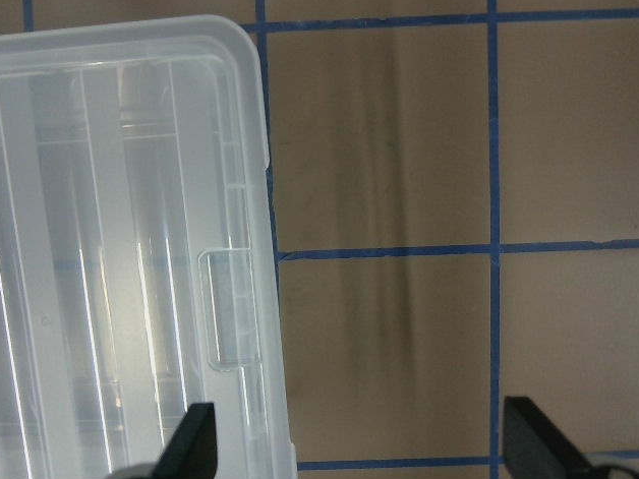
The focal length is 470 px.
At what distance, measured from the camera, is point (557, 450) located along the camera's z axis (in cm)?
11.3

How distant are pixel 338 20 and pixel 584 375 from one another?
464mm

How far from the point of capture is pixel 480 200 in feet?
1.642

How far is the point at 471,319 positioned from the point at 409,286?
77mm

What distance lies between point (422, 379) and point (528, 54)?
0.361m

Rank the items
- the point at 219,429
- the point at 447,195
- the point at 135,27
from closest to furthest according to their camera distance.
the point at 135,27, the point at 219,429, the point at 447,195

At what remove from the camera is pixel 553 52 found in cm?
48.3

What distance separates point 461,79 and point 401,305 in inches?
9.64

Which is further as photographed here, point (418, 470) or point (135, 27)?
point (418, 470)

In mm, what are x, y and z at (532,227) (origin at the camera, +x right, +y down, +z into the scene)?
(227, -13, 502)

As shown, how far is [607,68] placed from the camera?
48.4cm

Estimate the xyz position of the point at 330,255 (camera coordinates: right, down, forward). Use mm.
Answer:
(12, 18, 509)

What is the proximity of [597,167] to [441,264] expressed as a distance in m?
0.192

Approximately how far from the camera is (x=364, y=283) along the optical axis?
51.1 cm

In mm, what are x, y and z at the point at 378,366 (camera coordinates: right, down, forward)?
(64, 140, 521)

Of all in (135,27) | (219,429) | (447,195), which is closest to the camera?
(135,27)

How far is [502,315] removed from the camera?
0.513m

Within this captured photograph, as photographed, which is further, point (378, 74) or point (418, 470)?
point (418, 470)

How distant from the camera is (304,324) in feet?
1.696

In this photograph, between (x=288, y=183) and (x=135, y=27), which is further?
(x=288, y=183)

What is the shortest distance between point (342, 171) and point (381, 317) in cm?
16.4

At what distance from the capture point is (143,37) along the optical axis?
0.312 m

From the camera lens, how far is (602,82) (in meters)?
0.486
